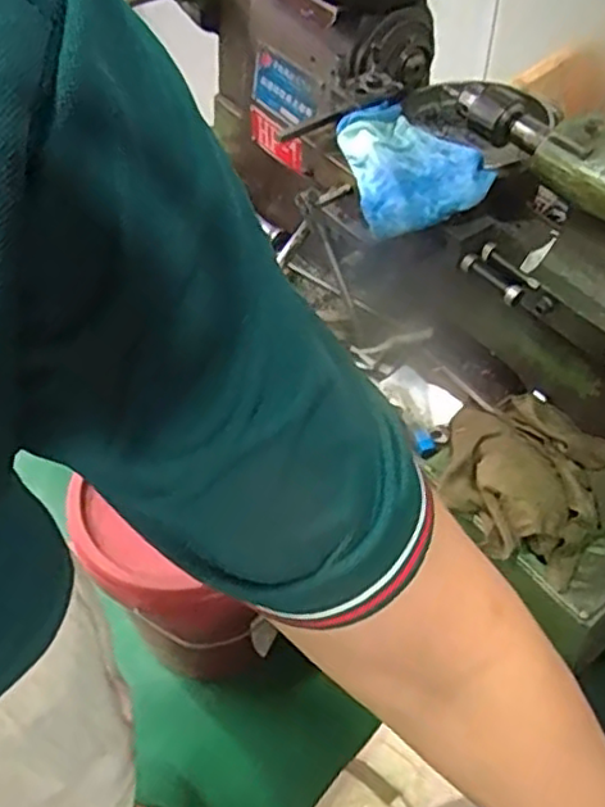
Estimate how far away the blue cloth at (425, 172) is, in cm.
57.9
